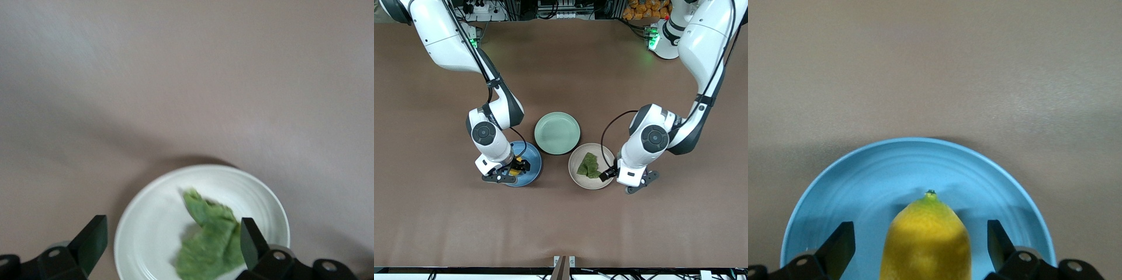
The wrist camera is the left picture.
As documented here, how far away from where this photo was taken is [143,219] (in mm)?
250

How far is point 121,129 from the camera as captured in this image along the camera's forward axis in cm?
24.6

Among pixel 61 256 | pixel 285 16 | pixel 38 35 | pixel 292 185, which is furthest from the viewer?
pixel 292 185

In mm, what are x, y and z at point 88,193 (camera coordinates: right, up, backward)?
(-113, -57, -254)

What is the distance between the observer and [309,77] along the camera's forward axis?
25.9 cm

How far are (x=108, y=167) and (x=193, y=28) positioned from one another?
0.578 ft

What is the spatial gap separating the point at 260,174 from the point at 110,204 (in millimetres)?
180

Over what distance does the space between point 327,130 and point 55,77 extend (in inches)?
12.29

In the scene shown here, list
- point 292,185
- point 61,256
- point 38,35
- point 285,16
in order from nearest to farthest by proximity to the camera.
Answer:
point 61,256 < point 38,35 < point 285,16 < point 292,185

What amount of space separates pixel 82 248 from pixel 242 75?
218 millimetres

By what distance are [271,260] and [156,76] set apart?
0.654 feet

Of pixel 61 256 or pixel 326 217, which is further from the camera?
pixel 326 217

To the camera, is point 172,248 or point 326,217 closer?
point 172,248

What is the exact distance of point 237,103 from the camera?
0.255 m

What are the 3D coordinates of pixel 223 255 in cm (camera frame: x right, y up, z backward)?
(4.0, -13.2, -26.3)

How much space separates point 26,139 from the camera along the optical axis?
237 millimetres

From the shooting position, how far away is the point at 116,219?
0.861 ft

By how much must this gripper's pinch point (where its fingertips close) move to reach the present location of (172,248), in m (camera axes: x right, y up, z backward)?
(-0.009, -0.064, -0.103)

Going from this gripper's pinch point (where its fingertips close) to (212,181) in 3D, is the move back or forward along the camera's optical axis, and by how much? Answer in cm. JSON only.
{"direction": "forward", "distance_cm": 9.0}

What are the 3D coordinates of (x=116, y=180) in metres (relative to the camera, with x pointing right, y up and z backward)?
(-0.082, -0.043, -0.255)

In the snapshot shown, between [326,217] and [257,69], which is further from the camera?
[326,217]

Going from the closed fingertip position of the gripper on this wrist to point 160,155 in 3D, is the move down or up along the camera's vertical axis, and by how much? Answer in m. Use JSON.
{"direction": "up", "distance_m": 0.047}

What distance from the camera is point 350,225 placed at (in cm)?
29.8

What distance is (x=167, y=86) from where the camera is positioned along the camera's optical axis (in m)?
0.244

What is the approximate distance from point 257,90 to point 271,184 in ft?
0.374

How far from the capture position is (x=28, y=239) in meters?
0.255

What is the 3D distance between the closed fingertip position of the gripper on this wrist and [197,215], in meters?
0.103
